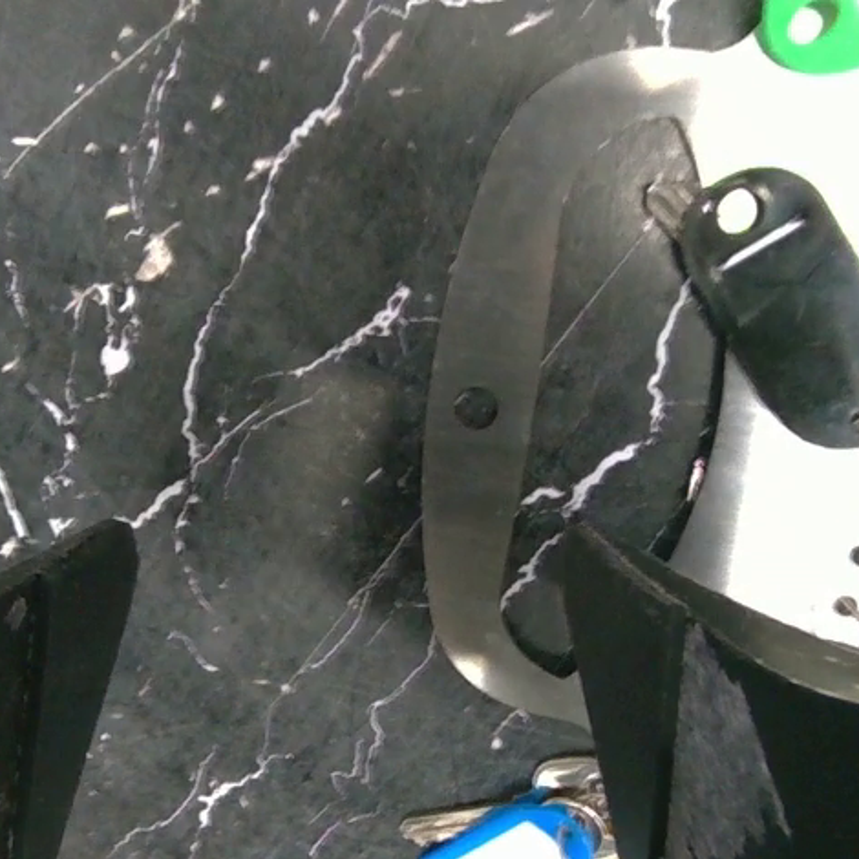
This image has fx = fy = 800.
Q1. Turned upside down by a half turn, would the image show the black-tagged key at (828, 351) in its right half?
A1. No

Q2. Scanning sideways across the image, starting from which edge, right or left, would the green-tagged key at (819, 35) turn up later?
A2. Left

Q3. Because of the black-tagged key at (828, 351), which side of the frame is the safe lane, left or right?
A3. Left

